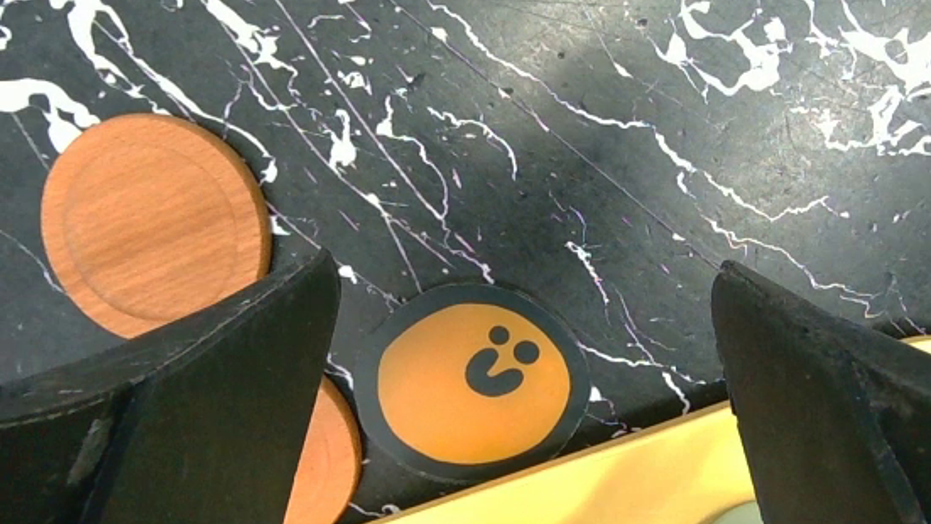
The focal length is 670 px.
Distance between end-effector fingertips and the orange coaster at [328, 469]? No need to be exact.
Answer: around 164 millimetres
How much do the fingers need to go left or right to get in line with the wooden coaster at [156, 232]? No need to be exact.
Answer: left: 140 millimetres
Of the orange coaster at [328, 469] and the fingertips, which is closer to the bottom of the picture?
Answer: the orange coaster at [328, 469]
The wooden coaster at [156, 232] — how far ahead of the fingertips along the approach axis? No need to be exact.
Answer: around 65 millimetres
